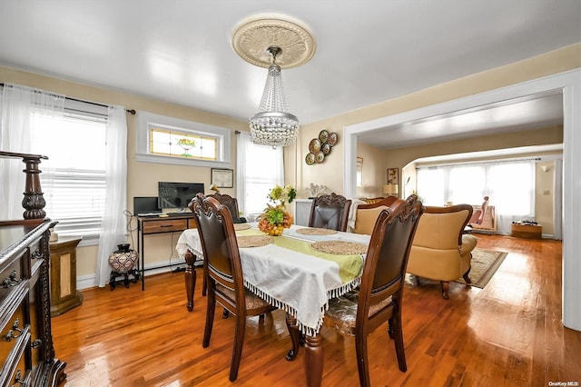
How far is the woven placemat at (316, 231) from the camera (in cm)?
227.0
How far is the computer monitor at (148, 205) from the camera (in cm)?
334.6
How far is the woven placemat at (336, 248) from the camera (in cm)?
160.2
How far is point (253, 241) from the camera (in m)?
1.816
